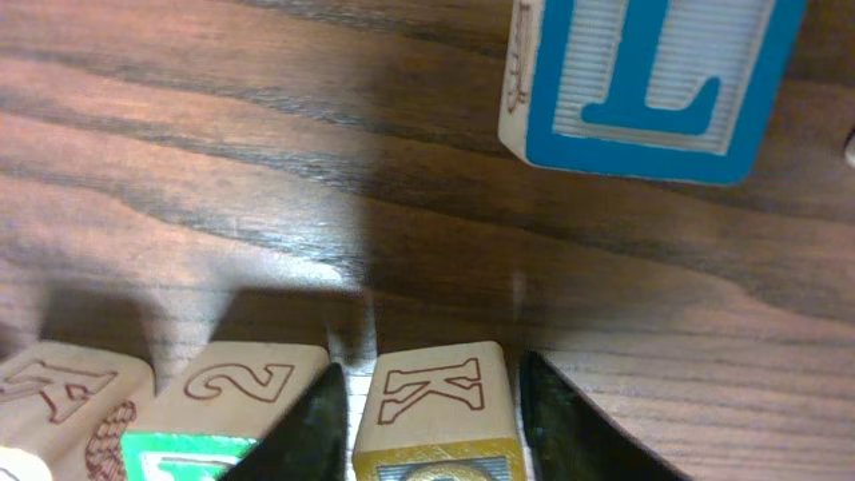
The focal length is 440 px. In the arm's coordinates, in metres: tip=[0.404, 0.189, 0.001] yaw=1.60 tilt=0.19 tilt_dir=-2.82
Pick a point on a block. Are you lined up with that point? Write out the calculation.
Block: at (437, 428)
Where the gripper would land: (422, 397)
Error right in the picture ≈ 0.004 m
Error up in the picture ≈ 0.006 m (as if seen from straight overhead; perspective puts the point's pixel below the landing spot)
Picture right, in the arm's axes = (cos(yaw), sin(yaw)) = (cos(1.60), sin(1.60)) = (-0.029, 1.000)
Picture up, in the arm's axes = (-sin(yaw), cos(yaw)) = (-1.000, -0.029)
Move = error right · picture right + error up · picture up = 0.004 · (-0.029, 1.000) + 0.006 · (-1.000, -0.029) = (-0.006, 0.004) m
Target = tip + move = (0.404, 0.189) + (-0.006, 0.004) = (0.398, 0.193) m
Distance to move = √((-0.006)² + 0.004²) = 0.007 m
Lined up (within 0.02 m)? 0.007 < 0.02, so yes
